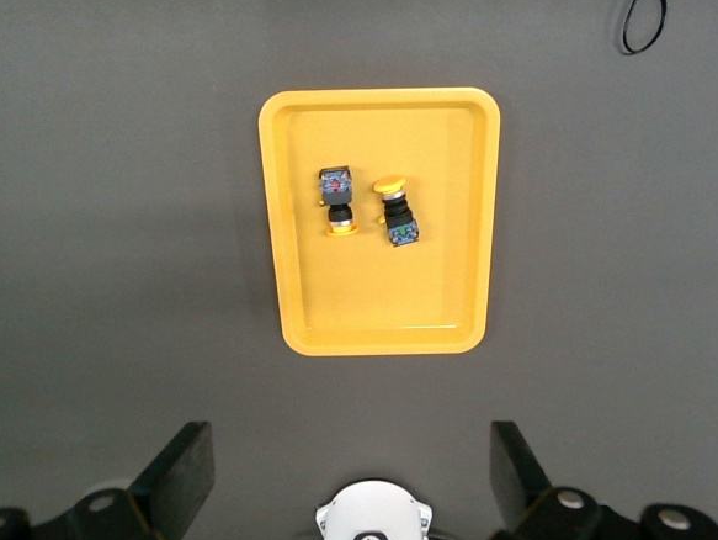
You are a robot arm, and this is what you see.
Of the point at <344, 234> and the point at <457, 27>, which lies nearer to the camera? Between the point at <344, 234> and the point at <457, 27>, the one that comes first in depth is the point at <457, 27>.
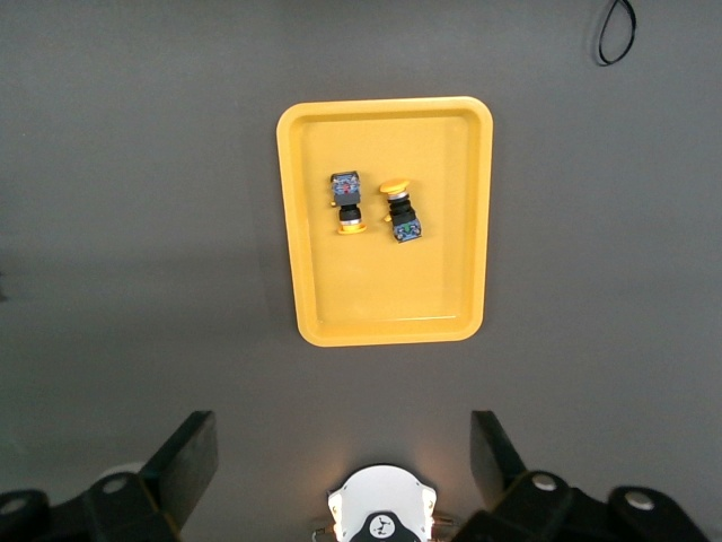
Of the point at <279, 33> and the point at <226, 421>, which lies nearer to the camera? Between the point at <279, 33> and the point at <226, 421>, the one that comes first in depth is the point at <279, 33>.
